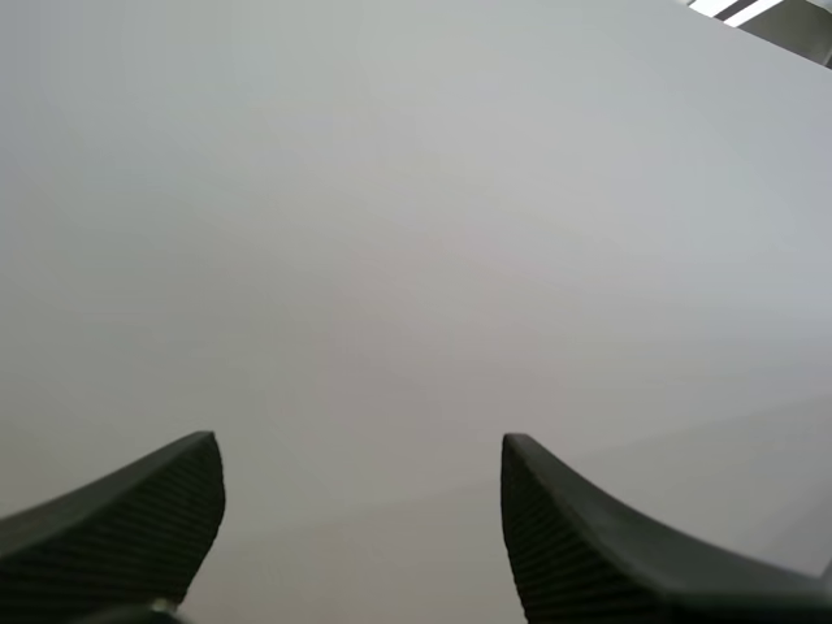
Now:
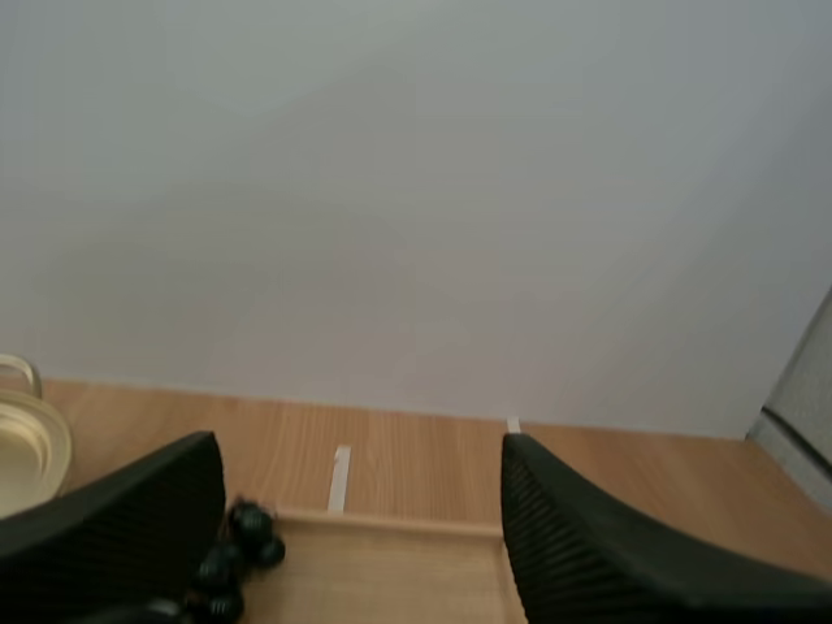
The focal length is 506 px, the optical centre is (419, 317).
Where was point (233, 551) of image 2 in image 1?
out of view
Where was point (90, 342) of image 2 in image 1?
out of view
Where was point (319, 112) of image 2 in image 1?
[262, 550]
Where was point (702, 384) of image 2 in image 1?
out of view
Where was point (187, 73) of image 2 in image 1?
hidden
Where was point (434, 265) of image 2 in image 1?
out of view
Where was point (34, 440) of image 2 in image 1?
out of view
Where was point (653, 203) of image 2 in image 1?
out of view
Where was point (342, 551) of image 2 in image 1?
out of view
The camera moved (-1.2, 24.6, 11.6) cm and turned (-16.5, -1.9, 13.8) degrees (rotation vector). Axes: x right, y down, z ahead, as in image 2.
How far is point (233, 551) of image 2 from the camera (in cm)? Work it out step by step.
In image 1: out of view, so can't triangulate
Depth by eye ~ 28.6 cm
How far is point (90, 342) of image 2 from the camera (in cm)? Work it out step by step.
In image 1: out of view, so can't triangulate
Depth by eye ~ 45.6 cm
